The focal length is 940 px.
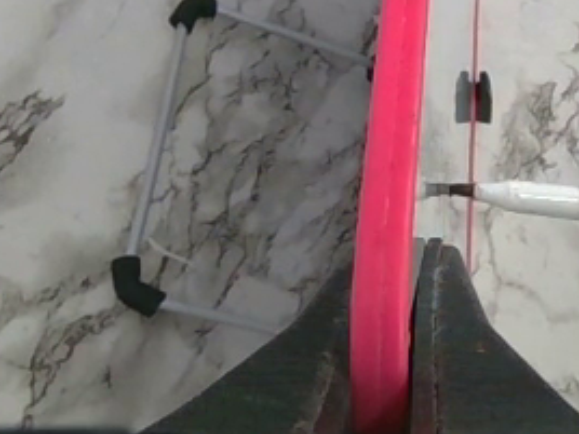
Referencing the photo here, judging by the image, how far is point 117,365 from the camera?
0.356 m

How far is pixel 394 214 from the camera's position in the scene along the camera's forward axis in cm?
10.4

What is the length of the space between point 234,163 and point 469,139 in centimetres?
14.1

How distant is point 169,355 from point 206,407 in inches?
11.18

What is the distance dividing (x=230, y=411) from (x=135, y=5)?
14.34 inches

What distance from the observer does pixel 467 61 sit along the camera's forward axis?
526 mm

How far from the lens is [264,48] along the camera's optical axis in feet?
1.490

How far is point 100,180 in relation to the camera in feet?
1.257

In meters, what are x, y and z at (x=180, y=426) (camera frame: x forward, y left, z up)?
(0.082, 0.009, -0.017)

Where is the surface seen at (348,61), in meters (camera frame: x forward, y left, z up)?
(0.479, -0.032, 0.081)

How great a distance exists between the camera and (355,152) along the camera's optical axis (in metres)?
0.455

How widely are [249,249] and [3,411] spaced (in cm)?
11.6

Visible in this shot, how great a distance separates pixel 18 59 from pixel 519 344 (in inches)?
10.37

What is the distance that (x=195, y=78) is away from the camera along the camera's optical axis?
1.397ft

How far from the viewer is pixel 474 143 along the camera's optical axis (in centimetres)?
50.0

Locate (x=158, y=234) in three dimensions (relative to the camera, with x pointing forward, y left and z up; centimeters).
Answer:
(38.6, 5.0, -0.6)

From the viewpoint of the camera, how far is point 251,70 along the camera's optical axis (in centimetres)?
44.5
